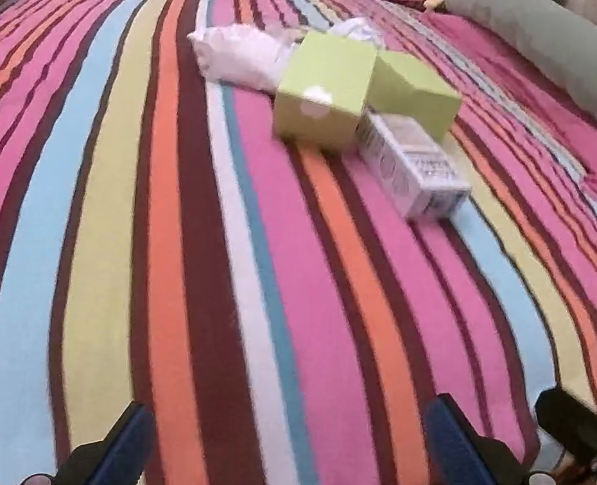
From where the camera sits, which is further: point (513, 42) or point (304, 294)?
point (513, 42)

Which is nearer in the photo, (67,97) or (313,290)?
(313,290)

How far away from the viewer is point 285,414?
0.489ft

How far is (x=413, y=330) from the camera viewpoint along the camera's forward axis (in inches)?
7.40

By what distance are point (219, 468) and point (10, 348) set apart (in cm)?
10.6

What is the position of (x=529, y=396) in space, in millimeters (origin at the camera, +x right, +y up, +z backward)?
(133, -82, -185)

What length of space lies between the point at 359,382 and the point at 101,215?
0.155m

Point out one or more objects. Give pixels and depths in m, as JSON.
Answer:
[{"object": "striped bed", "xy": [97, 248], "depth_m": 0.177}, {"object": "white printed box", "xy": [418, 168], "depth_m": 0.237}]

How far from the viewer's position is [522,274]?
0.242 m

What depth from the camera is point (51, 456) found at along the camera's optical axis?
115mm

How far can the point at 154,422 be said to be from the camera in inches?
5.31

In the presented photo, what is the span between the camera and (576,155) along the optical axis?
447mm

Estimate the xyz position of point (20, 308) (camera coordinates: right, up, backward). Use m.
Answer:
(-0.127, -0.025, -0.147)

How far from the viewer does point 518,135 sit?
0.424 metres

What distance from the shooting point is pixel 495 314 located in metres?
0.209

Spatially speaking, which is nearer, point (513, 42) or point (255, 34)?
point (255, 34)

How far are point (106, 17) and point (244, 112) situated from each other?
0.309 m

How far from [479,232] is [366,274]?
0.362 feet
